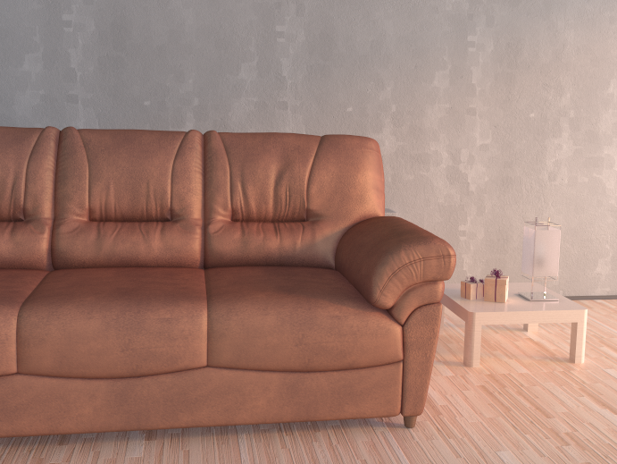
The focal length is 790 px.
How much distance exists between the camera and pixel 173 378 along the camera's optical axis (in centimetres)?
252

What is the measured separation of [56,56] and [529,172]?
2598 millimetres

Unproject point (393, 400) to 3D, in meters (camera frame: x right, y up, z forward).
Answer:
(0.28, -0.56, 2.64)

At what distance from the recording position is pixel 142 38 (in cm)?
402

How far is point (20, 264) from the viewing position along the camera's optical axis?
2.98 meters

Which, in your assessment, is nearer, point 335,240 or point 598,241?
point 335,240

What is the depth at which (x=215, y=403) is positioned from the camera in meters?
2.55

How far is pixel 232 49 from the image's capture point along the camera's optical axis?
13.4 ft

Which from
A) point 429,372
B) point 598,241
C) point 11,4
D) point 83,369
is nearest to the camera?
point 83,369

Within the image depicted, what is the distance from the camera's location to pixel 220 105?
4123 mm

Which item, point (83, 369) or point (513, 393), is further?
point (513, 393)

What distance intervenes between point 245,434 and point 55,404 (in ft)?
1.97

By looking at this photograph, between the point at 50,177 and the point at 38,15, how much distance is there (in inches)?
49.1

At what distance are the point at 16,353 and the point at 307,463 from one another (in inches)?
36.7

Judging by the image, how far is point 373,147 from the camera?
3356 mm

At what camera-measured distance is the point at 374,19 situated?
13.7 ft

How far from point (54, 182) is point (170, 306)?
2.94ft

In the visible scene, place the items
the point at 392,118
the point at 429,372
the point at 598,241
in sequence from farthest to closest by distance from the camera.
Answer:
the point at 598,241 > the point at 392,118 > the point at 429,372

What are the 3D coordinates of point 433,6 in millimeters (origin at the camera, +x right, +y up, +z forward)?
(674, 1215, 4206)

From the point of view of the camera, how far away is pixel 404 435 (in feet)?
8.64

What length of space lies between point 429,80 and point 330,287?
1.90 metres

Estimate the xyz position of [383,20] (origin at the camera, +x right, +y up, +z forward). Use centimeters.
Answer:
(40, 113, 418)

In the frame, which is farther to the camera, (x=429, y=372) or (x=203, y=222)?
(x=203, y=222)
